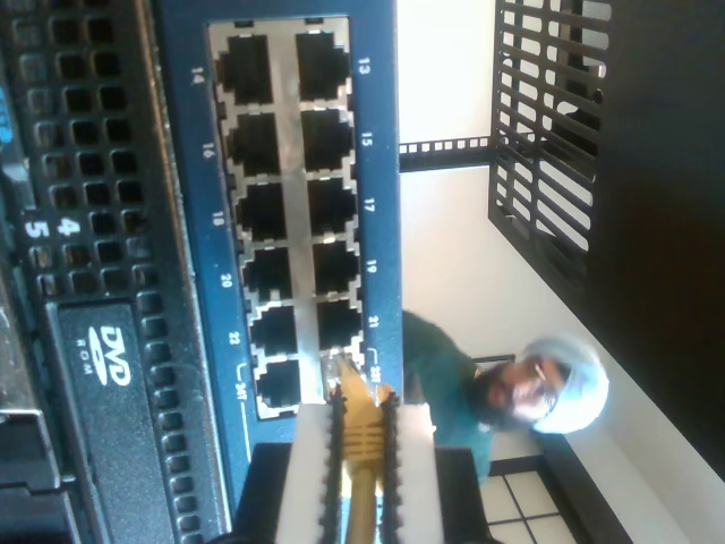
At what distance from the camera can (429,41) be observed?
2548 millimetres

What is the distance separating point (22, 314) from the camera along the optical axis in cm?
13.2

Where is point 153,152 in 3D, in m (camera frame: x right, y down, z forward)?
(-0.039, -0.021, 0.124)

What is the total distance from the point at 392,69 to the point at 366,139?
15 mm

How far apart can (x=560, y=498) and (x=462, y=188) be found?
1.919 m

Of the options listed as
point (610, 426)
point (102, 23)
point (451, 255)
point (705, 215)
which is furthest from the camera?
point (610, 426)

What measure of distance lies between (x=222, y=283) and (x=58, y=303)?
0.032m

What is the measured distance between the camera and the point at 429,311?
3.090m

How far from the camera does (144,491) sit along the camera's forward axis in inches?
5.96

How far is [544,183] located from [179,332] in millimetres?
375

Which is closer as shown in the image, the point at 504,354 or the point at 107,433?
the point at 107,433

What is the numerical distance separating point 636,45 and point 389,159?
9.61 inches

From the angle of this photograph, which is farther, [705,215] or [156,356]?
[705,215]

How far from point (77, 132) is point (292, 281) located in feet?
0.171

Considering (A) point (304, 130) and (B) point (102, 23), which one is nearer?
(B) point (102, 23)

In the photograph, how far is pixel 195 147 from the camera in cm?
13.4

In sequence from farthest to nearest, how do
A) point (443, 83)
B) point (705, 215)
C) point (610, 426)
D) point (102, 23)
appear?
1. point (610, 426)
2. point (443, 83)
3. point (705, 215)
4. point (102, 23)

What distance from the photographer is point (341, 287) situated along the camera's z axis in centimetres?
15.2

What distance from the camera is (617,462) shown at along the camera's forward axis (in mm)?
3736

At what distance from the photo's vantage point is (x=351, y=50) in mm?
133

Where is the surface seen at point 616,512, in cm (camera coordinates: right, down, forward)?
(123.8, 122.5, 350.1)

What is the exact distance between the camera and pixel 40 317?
13.3 cm

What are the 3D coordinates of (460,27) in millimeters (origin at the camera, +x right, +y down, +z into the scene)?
(329, -887, 2547)
